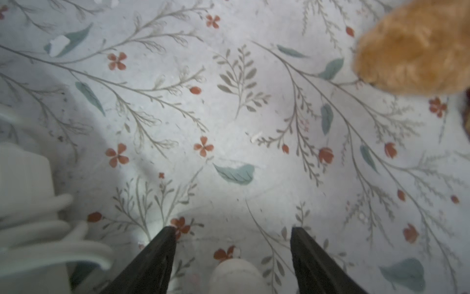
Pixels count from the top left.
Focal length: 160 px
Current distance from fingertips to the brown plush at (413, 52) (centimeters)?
15.0
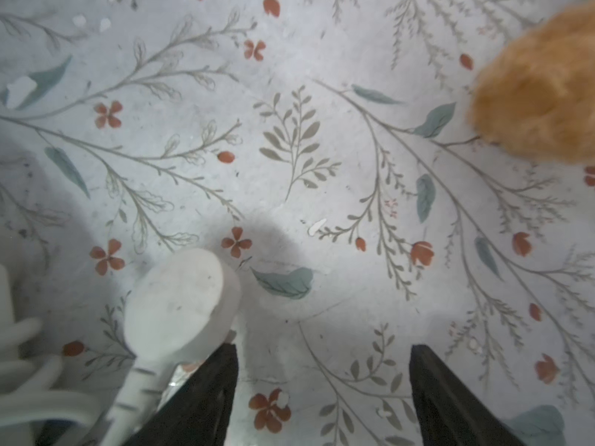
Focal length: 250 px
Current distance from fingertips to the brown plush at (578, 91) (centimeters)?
13.4
